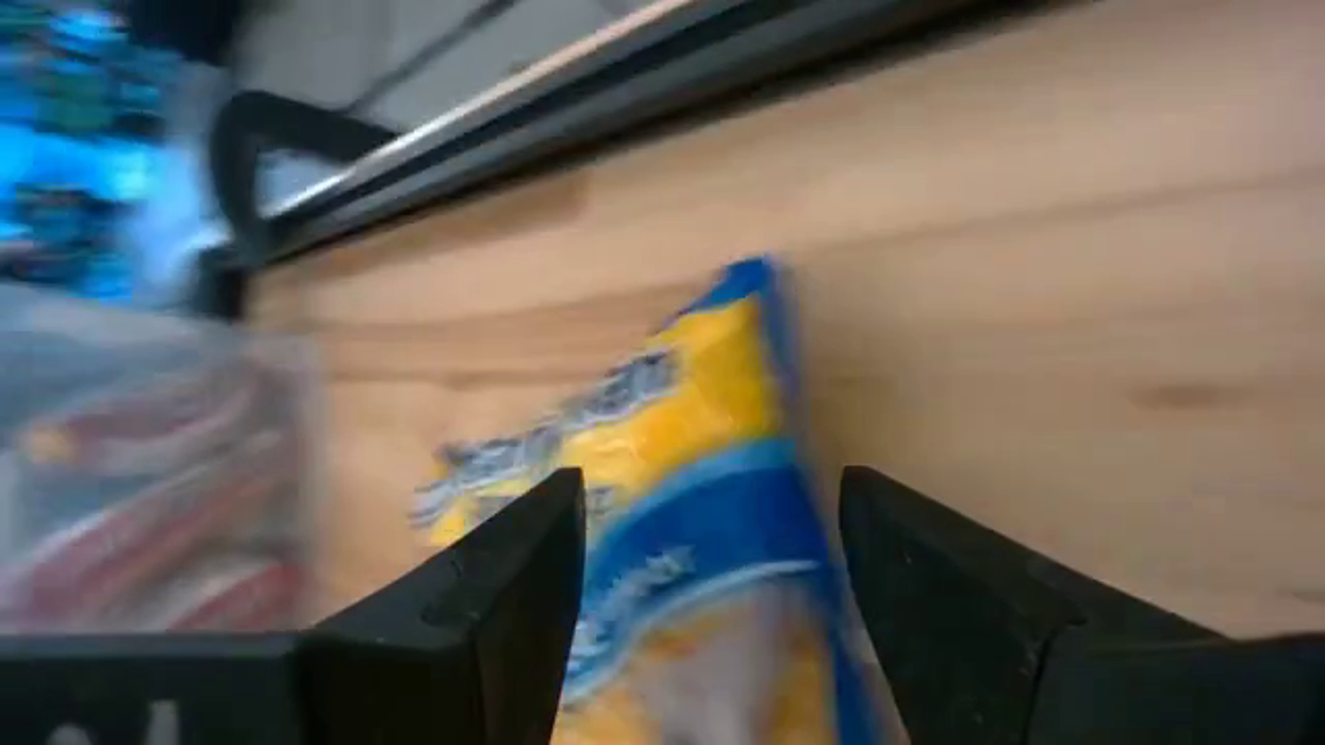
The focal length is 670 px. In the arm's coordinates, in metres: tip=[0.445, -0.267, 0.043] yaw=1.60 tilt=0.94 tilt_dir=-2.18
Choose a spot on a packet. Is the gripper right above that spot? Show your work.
Packet: pixel (663, 497)
Spot straight below the gripper: (736, 490)
Offset right in the image ≈ -0.013 m
Offset up in the image ≈ -0.002 m
Image right, in the arm's axes = (cos(yaw), sin(yaw)) = (cos(1.60), sin(1.60)) = (-0.029, 1.000)
Image up, in the arm's axes = (-sin(yaw), cos(yaw)) = (-1.000, -0.029)
Move = offset right × image right + offset up × image up = -0.013 × (-0.029, 1.000) + (-0.002) × (-1.000, -0.029) = (0.002, -0.013) m
Goal = tip + move = (0.445, -0.267) + (0.002, -0.013) = (0.447, -0.280) m
Length of the move = √(0.002² + (-0.013)²) = 0.013 m
Lined up (within 0.02 m)? 0.013 < 0.02, so yes
